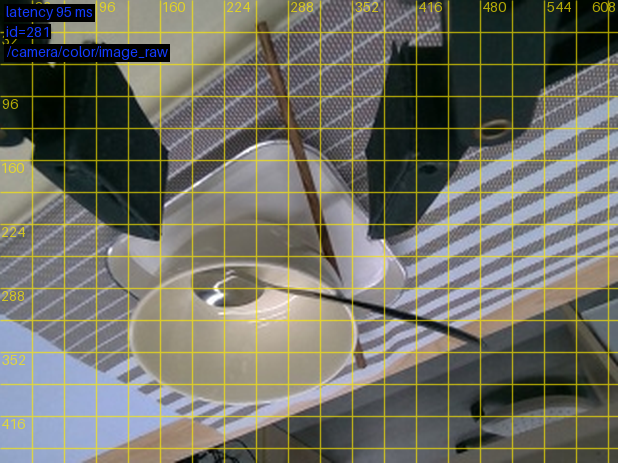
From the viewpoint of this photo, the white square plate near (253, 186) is 24.0 cm away.
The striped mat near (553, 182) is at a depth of 25.8 cm.
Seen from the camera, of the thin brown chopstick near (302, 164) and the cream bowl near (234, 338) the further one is the cream bowl.
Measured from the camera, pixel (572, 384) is 161.9 cm away.
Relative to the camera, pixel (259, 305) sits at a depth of 28.1 cm.
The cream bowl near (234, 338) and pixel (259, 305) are 2.7 cm apart.
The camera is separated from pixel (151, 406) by 38.0 cm.
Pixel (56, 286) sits 27.9 cm from the camera.
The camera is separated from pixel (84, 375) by 34.3 cm.
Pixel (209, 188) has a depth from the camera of 23.7 cm.
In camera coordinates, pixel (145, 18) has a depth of 18.1 cm.
